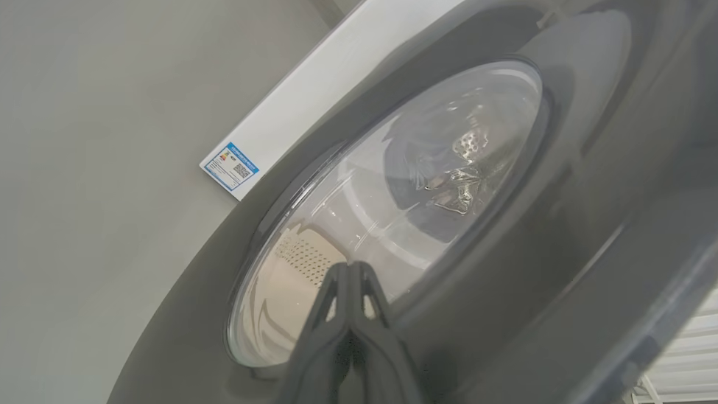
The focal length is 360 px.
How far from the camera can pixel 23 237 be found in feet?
1.506

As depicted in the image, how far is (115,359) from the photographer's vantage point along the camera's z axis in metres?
0.485

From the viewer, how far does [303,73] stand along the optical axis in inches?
18.78

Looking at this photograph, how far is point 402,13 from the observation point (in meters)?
0.398

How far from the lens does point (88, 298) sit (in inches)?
19.22

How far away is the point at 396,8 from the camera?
1.299ft

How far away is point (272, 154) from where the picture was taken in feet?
1.949

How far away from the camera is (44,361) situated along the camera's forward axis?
0.431 m
